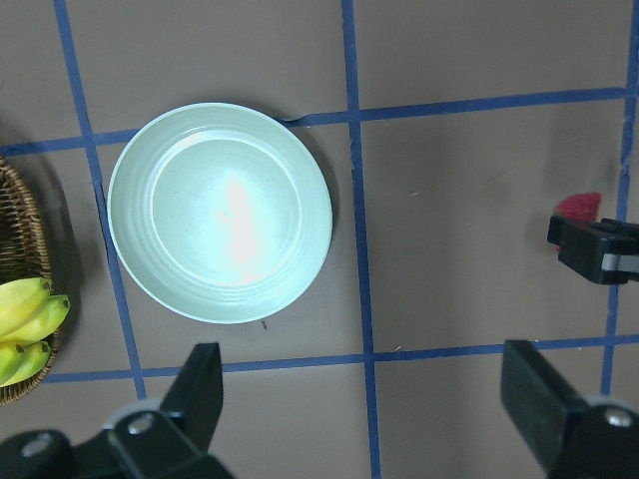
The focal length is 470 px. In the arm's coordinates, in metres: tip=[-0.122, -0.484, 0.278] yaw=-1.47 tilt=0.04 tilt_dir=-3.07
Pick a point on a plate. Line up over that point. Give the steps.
Plate: at (221, 217)
Going straight down, the gripper lands at: (346, 207)
Gap right in the image ≈ -0.115 m
Gap up in the image ≈ -0.005 m
Image right, in the arm's axes = (cos(yaw), sin(yaw)) = (cos(-1.47), sin(-1.47)) = (0.101, -0.995)
Image up, in the arm's axes = (-sin(yaw), cos(yaw)) = (0.995, 0.101)
Move = gap right × image right + gap up × image up = -0.115 × (0.101, -0.995) + (-0.005) × (0.995, 0.101) = (-0.017, 0.114) m
New position = tip + move = (-0.122, -0.484) + (-0.017, 0.114) = (-0.139, -0.370) m
Length of the move = √((-0.017)² + 0.114²) = 0.115 m
Lined up already (within 0.02 m)? 0.115 ≥ 0.02, so no
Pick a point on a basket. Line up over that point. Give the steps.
Basket: at (23, 244)
Going straight down, the gripper lands at: (346, 207)
Gap right in the image ≈ -0.300 m
Gap up in the image ≈ -0.027 m
Image right, in the arm's axes = (cos(yaw), sin(yaw)) = (cos(-1.47), sin(-1.47)) = (0.101, -0.995)
Image up, in the arm's axes = (-sin(yaw), cos(yaw)) = (0.995, 0.101)
Move = gap right × image right + gap up × image up = -0.300 × (0.101, -0.995) + (-0.027) × (0.995, 0.101) = (-0.057, 0.296) m
New position = tip + move = (-0.122, -0.484) + (-0.057, 0.296) = (-0.179, -0.188) m
Length of the move = √((-0.057)² + 0.296²) = 0.301 m
Lined up already (within 0.02 m)? 0.301 ≥ 0.02, so no
